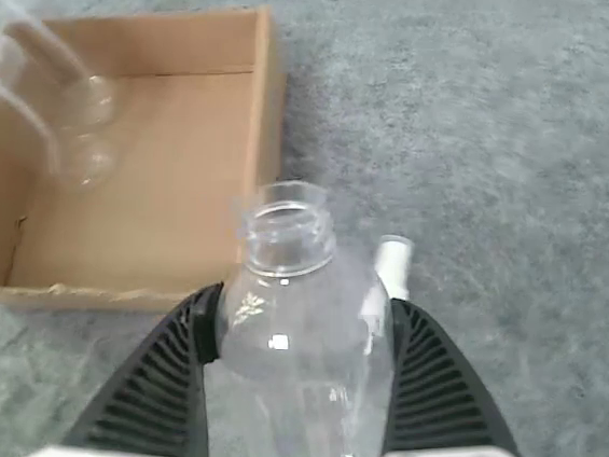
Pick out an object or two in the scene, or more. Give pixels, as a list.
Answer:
- clear bottle [279,342]

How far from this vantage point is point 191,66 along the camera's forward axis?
12.67 inches

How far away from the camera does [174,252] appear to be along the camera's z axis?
0.929 feet

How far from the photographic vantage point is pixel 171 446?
85mm

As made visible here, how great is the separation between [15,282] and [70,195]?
0.197 ft

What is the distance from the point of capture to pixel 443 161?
0.936 ft

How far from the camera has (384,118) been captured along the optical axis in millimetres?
303

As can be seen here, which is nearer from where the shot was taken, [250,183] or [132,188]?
[250,183]

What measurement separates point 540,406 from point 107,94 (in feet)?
1.036

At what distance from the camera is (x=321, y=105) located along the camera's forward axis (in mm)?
313

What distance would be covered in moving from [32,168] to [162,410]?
269 millimetres

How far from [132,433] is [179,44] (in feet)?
0.885

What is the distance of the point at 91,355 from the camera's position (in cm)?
26.9

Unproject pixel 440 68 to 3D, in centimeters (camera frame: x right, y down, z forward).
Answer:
(8.8, -10.3, 31.2)

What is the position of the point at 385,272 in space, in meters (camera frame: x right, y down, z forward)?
(0.042, 0.022, 0.248)

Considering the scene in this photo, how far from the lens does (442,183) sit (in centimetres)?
28.0

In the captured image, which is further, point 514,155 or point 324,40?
point 324,40

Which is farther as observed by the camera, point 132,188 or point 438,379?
point 132,188
